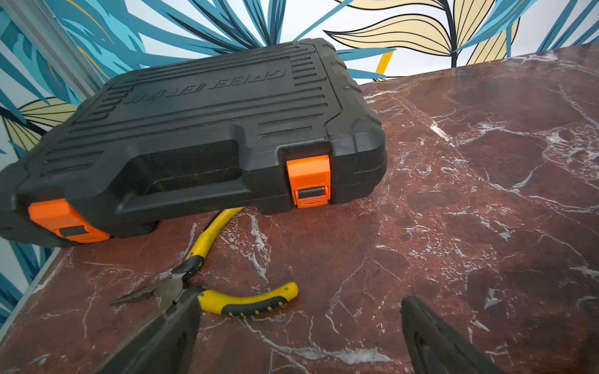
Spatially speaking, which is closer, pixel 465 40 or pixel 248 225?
pixel 248 225

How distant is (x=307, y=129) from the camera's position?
0.605ft

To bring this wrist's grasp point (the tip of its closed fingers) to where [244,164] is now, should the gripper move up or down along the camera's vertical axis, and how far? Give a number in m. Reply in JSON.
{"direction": "up", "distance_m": 0.067}

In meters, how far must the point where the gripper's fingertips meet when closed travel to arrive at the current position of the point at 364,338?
0.09

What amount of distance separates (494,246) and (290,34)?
15.03 inches

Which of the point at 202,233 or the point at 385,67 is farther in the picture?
the point at 385,67

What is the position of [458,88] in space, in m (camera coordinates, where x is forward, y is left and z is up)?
(0.340, -0.258, 0.148)

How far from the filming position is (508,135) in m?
0.26

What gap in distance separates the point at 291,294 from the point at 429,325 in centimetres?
10.7

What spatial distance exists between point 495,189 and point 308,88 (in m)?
0.22

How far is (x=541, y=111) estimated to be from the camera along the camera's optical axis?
28.0 centimetres

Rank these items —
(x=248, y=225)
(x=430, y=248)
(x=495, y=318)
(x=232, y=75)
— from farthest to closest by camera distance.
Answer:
1. (x=232, y=75)
2. (x=248, y=225)
3. (x=430, y=248)
4. (x=495, y=318)

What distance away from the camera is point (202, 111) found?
230 mm

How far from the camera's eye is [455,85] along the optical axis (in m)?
0.35

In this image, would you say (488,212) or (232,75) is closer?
(488,212)

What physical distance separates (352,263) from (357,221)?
0.04m

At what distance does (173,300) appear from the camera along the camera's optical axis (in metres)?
0.17

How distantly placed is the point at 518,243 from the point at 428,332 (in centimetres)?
17.4

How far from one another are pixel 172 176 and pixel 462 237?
279 mm

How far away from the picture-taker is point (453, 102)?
1.043ft

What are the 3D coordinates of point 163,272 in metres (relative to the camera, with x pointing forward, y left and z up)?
(0.199, 0.129, -0.077)

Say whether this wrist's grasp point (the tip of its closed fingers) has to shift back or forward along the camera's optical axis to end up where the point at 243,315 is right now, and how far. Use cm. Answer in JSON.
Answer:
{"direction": "forward", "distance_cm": 6.6}

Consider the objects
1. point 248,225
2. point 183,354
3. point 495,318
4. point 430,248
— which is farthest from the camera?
point 248,225

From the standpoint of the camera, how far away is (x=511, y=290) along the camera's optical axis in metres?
0.16

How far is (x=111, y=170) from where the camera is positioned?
0.19 meters

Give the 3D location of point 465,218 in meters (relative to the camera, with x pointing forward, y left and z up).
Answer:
(0.198, -0.157, -0.028)

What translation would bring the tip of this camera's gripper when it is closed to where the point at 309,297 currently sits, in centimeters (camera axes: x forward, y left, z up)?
(7.5, -0.9, -3.5)
